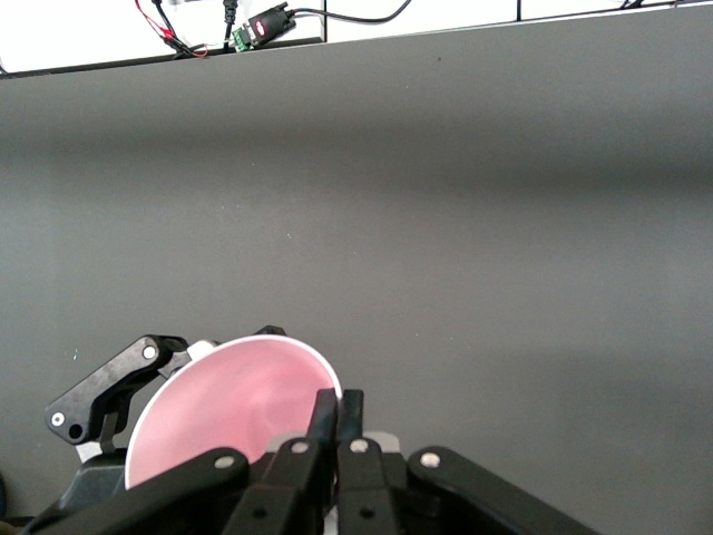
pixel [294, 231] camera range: 57.0 centimeters
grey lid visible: no
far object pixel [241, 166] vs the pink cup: pixel [241, 166]
